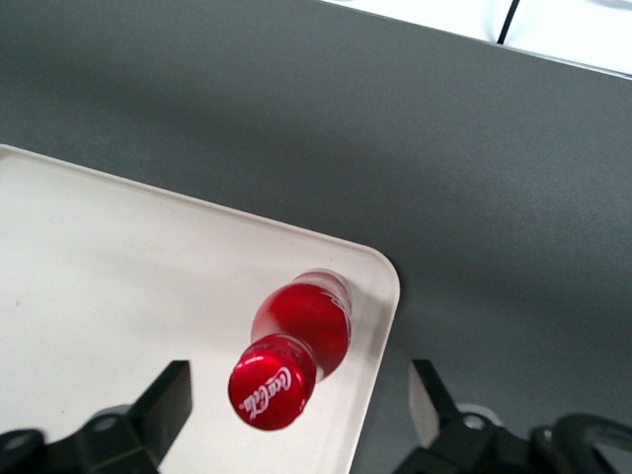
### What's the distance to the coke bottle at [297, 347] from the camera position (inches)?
Around 5.7in.

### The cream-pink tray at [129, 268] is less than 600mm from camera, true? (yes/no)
yes

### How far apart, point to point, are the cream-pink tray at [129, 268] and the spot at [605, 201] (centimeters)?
Roughly 38.9cm in a straight line.

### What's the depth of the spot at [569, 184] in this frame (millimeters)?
The camera is 299mm from the spot at [569, 184].

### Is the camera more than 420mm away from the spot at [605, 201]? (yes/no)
no

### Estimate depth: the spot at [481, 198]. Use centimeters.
30.3cm from the camera.

